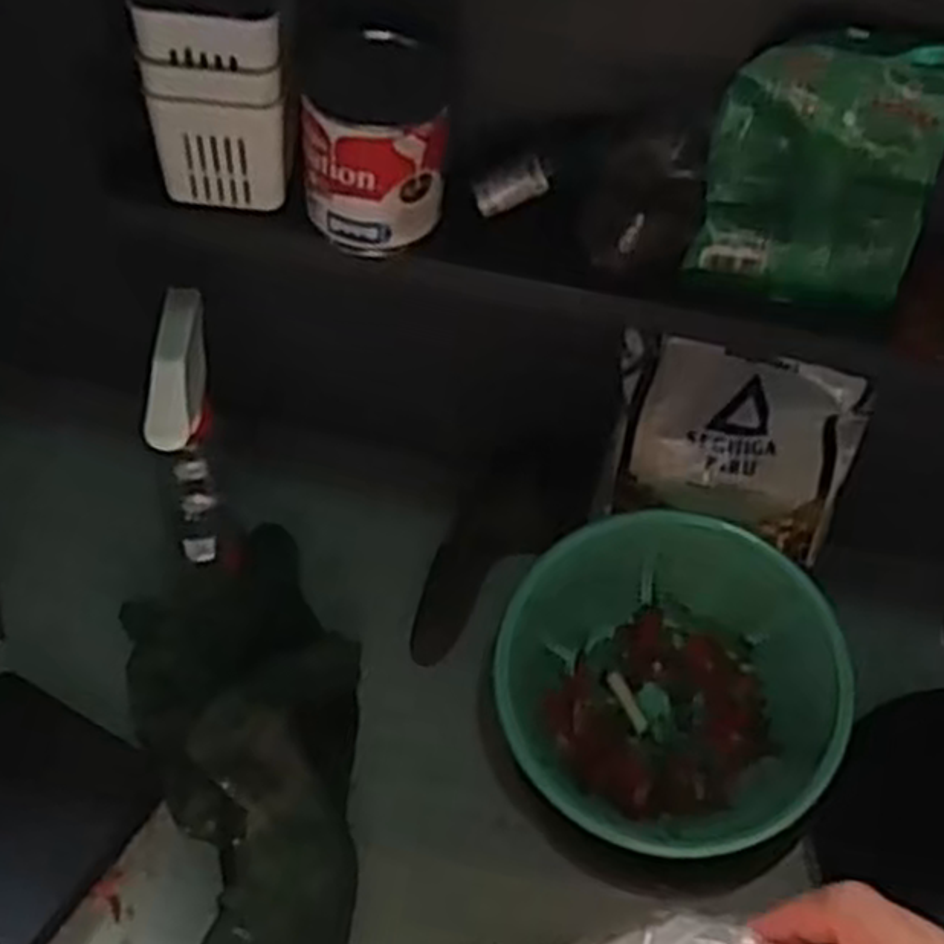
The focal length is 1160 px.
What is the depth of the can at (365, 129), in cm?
58.4
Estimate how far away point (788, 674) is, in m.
0.625
